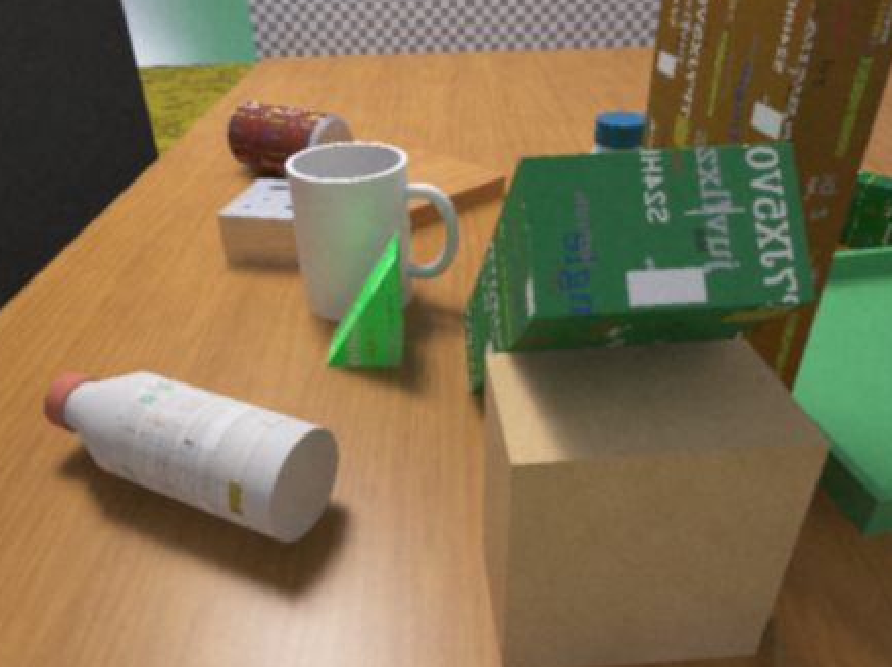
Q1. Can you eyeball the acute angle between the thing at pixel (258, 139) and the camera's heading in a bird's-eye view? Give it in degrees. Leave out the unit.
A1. 56

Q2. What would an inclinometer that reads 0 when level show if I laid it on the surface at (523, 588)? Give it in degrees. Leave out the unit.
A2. 90

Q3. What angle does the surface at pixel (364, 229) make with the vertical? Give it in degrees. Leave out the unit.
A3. 0

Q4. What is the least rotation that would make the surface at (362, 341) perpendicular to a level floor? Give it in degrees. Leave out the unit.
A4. 0

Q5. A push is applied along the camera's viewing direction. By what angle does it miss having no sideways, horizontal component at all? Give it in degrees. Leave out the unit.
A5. 58

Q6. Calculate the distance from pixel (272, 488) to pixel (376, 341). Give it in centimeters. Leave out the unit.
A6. 15.6

